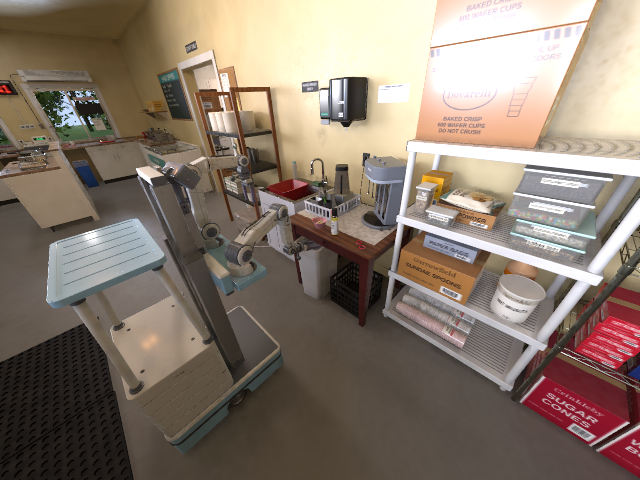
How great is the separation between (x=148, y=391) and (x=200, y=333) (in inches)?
10.76

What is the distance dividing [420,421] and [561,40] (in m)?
1.820

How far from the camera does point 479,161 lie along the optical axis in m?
1.402

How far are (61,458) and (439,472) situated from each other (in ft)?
6.576

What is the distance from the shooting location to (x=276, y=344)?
1.514m

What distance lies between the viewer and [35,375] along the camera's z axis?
162.2 centimetres

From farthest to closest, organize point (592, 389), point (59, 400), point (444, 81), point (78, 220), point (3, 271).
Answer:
1. point (78, 220)
2. point (3, 271)
3. point (59, 400)
4. point (592, 389)
5. point (444, 81)

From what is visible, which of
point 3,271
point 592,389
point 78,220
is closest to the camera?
point 592,389

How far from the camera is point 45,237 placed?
344.0 cm

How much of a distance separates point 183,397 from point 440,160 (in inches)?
79.91

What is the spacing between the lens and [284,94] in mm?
2324

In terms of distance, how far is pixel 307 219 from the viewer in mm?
1899

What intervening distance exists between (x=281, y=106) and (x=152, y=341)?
237.6 cm

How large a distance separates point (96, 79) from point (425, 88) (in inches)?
310.88

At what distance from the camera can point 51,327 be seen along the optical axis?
1.993 meters

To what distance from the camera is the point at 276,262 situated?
2641 millimetres

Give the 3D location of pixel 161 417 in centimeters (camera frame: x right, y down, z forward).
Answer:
(-72.3, 81.0, 102.9)

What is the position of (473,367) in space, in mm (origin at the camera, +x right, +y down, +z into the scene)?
(1010, 839, 1483)

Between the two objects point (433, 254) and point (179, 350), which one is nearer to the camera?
point (179, 350)

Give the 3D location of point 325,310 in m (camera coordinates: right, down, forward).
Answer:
(0.049, 0.629, 2.012)

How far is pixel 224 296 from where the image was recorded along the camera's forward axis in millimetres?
2215

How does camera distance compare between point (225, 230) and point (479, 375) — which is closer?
point (479, 375)

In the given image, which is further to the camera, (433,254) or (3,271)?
(3,271)
